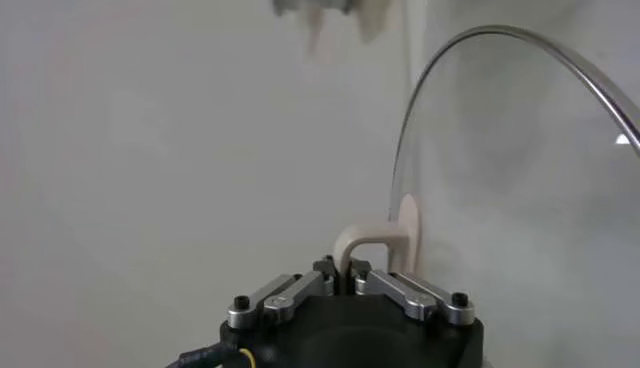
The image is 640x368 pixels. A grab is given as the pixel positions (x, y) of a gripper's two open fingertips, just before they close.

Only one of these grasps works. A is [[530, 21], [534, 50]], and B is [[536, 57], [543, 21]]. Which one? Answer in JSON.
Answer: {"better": "B", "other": "slips"}

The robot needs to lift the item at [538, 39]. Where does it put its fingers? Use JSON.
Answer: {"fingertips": [[526, 54], [539, 15]]}

